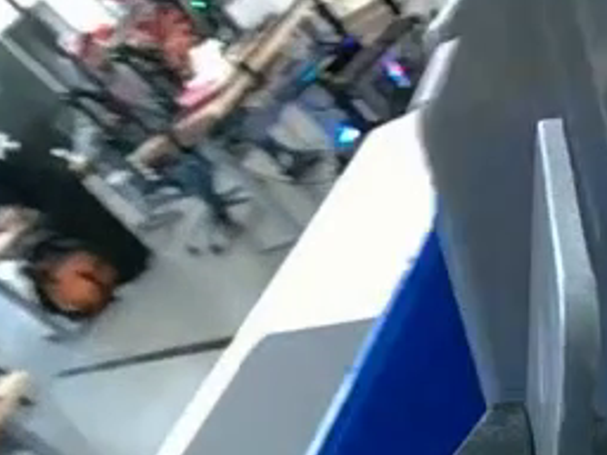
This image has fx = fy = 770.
Given pixel (354, 69) and pixel (432, 268), the farther one from the lens is pixel (354, 69).
Looking at pixel (390, 62) and pixel (420, 268), the camera sits closer to pixel (420, 268).
Seen from the camera, pixel (311, 15) lies at a depth of 13.5 ft.
By my estimate, pixel (397, 69) is 12.6 ft from the camera.
Measured from the camera, pixel (380, 380) is 2.1 ft away.
